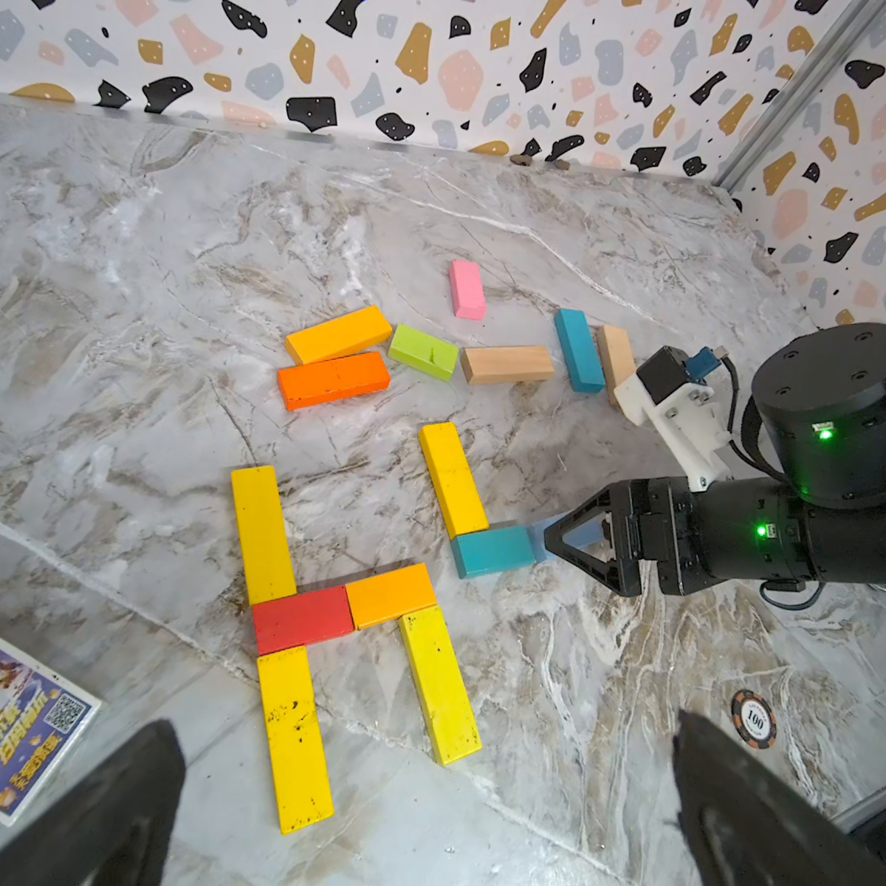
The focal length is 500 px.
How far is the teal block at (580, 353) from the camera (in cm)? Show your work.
True size ≈ 9.3 cm
Opposite edges: (568, 309), (591, 393)
Size in pixels = √((591 - 568)² + (393 - 309)²) = 87 px
Distance = focal length × true size / size in pixels = 500 × 9.3 / 87 = 53.4 cm
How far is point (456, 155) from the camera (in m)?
0.616
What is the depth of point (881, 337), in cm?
21.7
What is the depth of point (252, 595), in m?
0.318
